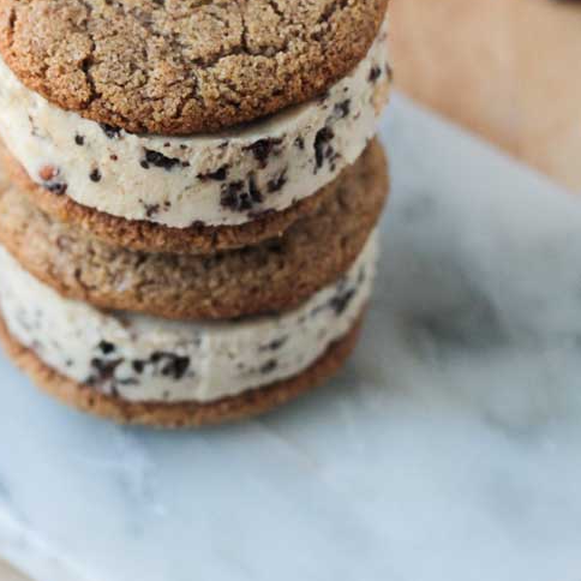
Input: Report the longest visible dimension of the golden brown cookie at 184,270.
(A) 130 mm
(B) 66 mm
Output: B
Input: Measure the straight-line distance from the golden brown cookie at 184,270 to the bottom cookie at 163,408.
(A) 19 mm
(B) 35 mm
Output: B
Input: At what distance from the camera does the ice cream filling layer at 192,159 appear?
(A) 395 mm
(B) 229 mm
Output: A
